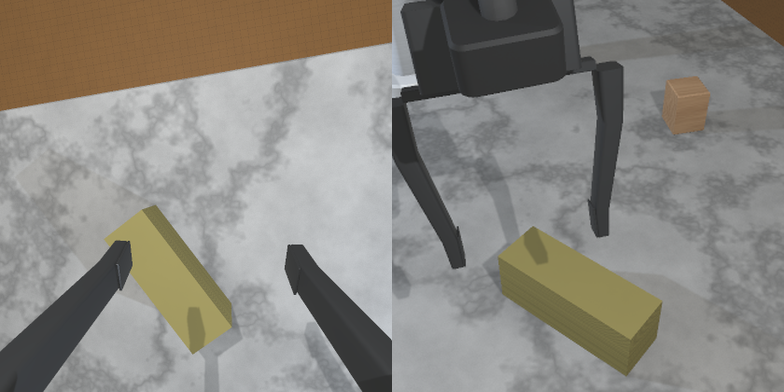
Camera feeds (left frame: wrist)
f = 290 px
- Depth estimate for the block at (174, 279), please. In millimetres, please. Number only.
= 270
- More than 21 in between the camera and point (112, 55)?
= yes
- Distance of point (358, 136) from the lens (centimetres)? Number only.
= 29.4
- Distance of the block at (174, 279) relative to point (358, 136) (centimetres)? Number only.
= 23.5
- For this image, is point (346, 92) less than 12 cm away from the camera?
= no
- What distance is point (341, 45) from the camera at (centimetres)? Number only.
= 100.9
